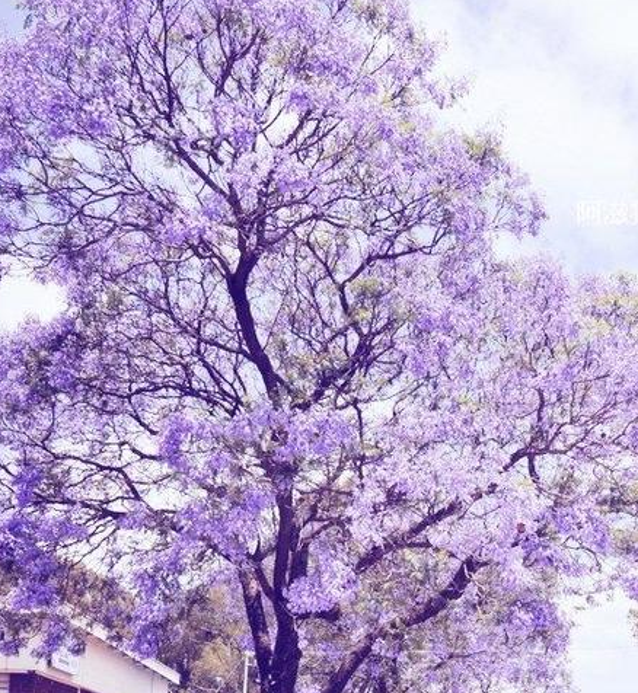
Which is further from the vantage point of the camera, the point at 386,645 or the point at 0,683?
the point at 0,683

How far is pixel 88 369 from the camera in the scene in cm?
1717

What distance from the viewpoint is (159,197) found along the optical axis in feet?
54.8

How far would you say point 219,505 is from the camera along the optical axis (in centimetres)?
1542

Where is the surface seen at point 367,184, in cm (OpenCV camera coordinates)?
(67, -222, 1672)

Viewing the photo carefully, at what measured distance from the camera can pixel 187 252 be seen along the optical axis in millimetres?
17709

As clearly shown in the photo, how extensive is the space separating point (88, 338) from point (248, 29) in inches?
188

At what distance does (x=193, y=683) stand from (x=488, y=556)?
43.2 meters

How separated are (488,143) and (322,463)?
5.01m

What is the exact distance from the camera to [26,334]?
56.4ft

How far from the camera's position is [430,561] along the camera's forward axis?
17770 mm

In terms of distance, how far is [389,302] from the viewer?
16.8 meters

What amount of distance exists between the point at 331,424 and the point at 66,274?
4389 millimetres

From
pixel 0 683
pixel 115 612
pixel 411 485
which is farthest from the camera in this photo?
pixel 0 683

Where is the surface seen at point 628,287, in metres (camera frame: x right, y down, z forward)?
(5.12, -0.98, 20.11)

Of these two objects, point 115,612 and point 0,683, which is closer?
point 115,612

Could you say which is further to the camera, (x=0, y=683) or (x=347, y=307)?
(x=0, y=683)

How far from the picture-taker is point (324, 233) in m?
17.9

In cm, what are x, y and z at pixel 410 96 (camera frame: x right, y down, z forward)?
(128, -351, 1727)

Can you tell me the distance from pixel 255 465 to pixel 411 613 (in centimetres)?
364

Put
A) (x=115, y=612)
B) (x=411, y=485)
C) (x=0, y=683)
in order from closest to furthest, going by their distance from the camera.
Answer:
(x=411, y=485) → (x=115, y=612) → (x=0, y=683)

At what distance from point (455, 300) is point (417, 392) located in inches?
60.2

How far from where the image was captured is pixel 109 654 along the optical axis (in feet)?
92.0
